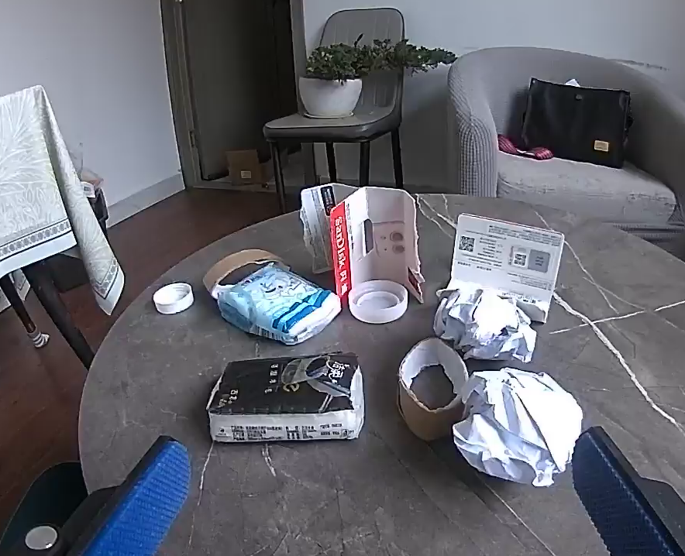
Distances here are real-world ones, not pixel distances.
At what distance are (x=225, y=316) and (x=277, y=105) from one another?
2697 mm

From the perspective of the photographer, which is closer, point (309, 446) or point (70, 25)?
point (309, 446)

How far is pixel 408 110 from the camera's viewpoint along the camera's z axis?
1.74 meters

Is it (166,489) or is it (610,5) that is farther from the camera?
(610,5)

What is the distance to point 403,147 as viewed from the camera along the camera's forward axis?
1815mm

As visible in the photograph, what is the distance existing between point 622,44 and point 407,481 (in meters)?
1.65

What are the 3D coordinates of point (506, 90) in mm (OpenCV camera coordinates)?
(493, -580, 1324)

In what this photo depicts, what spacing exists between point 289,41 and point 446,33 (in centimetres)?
145.7

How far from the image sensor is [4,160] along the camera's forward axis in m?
0.60

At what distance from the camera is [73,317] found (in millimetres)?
1394

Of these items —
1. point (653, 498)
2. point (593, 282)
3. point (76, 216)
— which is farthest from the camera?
point (76, 216)

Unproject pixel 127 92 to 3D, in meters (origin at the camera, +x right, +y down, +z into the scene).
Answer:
(-1.077, -0.921, 2.069)

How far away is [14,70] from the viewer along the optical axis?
59.08 inches

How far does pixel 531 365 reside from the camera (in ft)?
0.84

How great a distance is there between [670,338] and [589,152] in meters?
1.10

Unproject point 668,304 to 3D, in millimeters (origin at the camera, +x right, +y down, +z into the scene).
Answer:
(240, 18, 293)

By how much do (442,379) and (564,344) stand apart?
85mm

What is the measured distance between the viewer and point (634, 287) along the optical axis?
319 mm

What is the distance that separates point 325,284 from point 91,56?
7.015 ft

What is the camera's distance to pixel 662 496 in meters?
0.07

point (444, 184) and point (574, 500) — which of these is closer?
point (574, 500)

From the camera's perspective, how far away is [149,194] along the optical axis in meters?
2.34

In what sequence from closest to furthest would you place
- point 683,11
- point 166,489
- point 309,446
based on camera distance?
point 166,489 → point 309,446 → point 683,11
